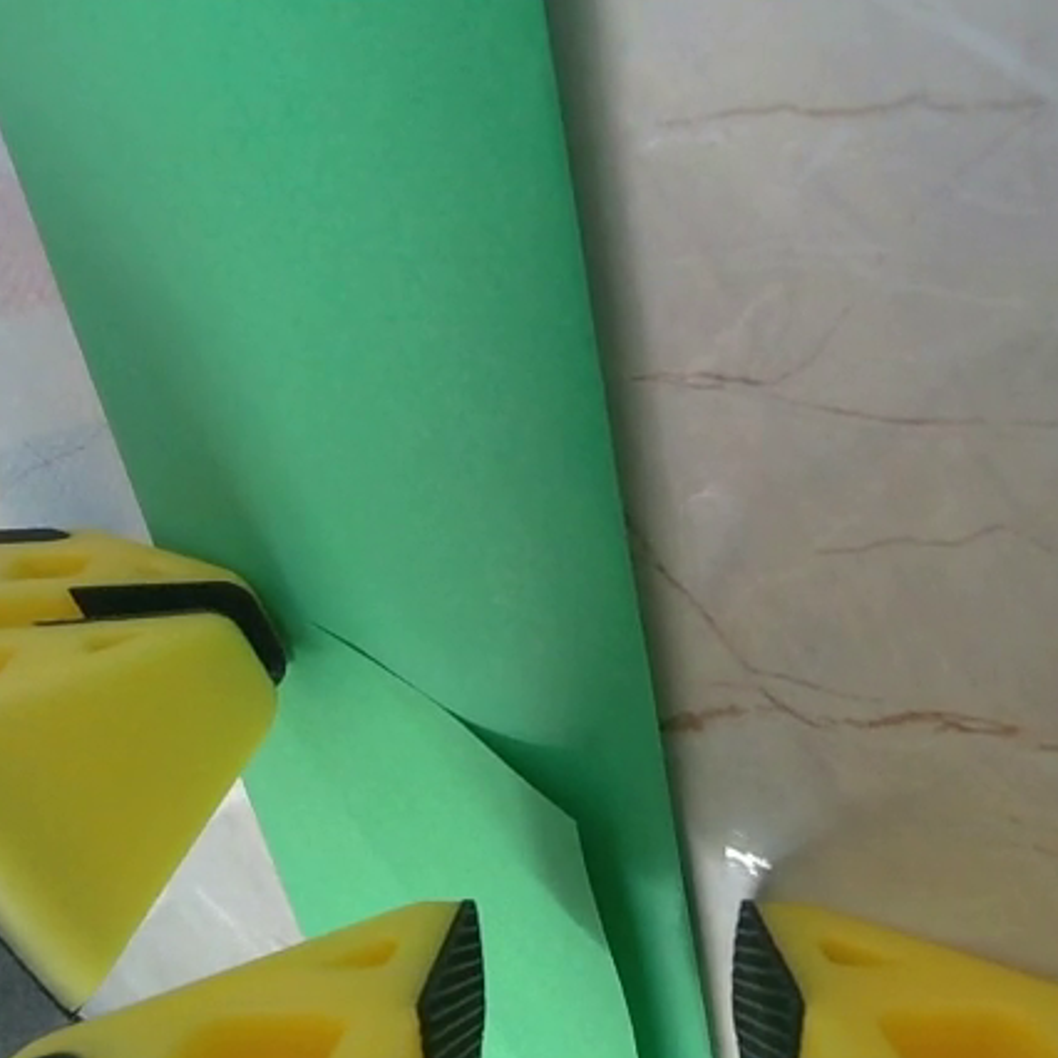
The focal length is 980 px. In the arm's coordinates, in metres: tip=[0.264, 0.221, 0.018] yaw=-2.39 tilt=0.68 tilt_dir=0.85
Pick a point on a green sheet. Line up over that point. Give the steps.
Green sheet: pixel (296, 187)
Going straight down, the gripper lands at: (659, 897)
Error right in the picture ≈ -0.041 m
Error up in the picture ≈ 0.064 m
Picture right, in the arm's axes = (cos(yaw), sin(yaw)) = (cos(-2.39), sin(-2.39)) = (-0.731, -0.683)
Picture up, in the arm's axes = (-sin(yaw), cos(yaw)) = (0.683, -0.731)
Move = error right * picture right + error up * picture up = -0.041 * (-0.731, -0.683) + 0.064 * (0.683, -0.731) = (0.074, -0.019) m
Goal = tip + move = (0.264, 0.221) + (0.074, -0.019) = (0.338, 0.202) m
Length of the move = sqrt(0.074^2 + (-0.019)^2) = 0.076 m
Lined up before moving (within 0.02 m)? 0.076 >= 0.02, so no
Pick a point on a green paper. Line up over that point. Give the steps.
Green paper: pixel (358, 753)
Going straight down, the gripper lands at: (659, 897)
Error right in the picture ≈ -0.048 m
Error up in the picture ≈ -0.006 m, ignoring height (the point only appears above the landing spot because of the viewpoint)
Picture right, in the arm's axes = (cos(yaw), sin(yaw)) = (cos(-2.39), sin(-2.39)) = (-0.731, -0.683)
Picture up, in the arm's axes = (-sin(yaw), cos(yaw)) = (0.683, -0.731)
Move = error right * picture right + error up * picture up = -0.048 * (-0.731, -0.683) + (-0.006) * (0.683, -0.731) = (0.031, 0.037) m
Goal = tip + move = (0.264, 0.221) + (0.031, 0.037) = (0.295, 0.258) m
Length of the move = sqrt(0.031^2 + 0.037^2) = 0.048 m
Lined up before moving (within 0.02 m)? 0.048 >= 0.02, so no
